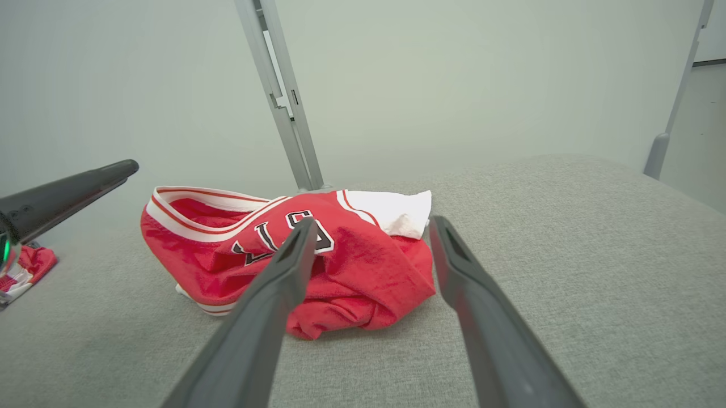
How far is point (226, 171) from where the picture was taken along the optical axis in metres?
0.777

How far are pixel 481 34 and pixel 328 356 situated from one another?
0.703 m

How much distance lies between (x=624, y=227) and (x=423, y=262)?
215 millimetres

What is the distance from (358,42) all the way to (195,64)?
38.6 centimetres

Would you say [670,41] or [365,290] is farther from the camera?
[670,41]

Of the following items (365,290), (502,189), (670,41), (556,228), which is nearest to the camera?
(365,290)

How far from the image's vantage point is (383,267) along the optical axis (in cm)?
20.6

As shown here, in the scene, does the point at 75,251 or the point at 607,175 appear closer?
the point at 607,175

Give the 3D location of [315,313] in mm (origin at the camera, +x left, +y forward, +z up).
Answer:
(35, 207, -82)

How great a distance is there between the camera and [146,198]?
812 millimetres

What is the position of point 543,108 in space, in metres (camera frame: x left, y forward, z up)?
(-0.453, 0.691, 0.237)

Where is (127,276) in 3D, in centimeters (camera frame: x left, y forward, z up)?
(29.3, 34.1, -9.3)

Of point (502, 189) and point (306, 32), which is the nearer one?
point (502, 189)

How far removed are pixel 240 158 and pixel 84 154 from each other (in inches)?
17.59

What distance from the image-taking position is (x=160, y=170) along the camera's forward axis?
775mm

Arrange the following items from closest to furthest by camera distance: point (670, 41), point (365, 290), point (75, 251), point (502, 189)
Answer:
point (365, 290) < point (502, 189) < point (75, 251) < point (670, 41)

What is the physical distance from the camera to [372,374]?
0.639 feet

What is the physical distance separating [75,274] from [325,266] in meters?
0.410

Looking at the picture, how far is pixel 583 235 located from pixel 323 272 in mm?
258

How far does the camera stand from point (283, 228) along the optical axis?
231 mm

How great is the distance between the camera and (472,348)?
71 mm

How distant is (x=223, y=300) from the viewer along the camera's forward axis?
0.777ft

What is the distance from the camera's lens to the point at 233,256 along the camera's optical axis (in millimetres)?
271
